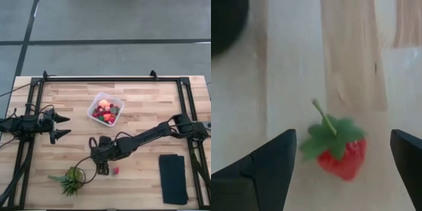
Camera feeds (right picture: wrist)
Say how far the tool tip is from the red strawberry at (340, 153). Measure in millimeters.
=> 17
